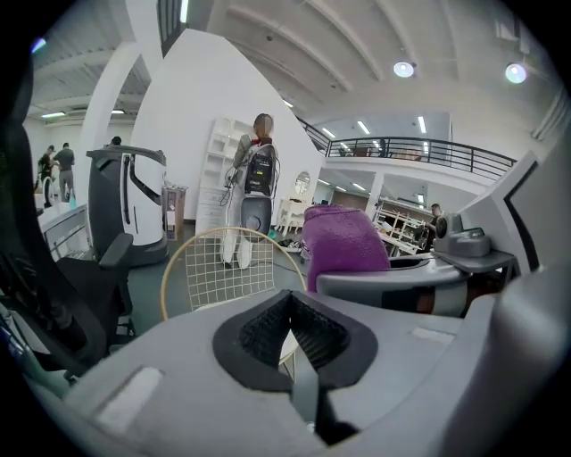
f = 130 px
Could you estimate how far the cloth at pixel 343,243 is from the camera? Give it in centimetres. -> 11cm
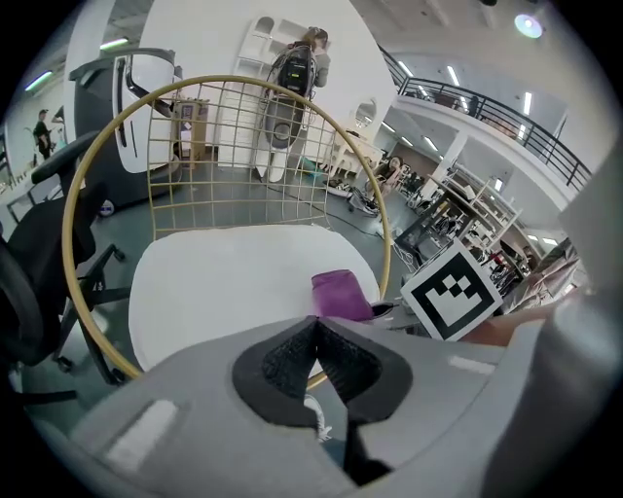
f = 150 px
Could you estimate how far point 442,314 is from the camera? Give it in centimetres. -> 9cm
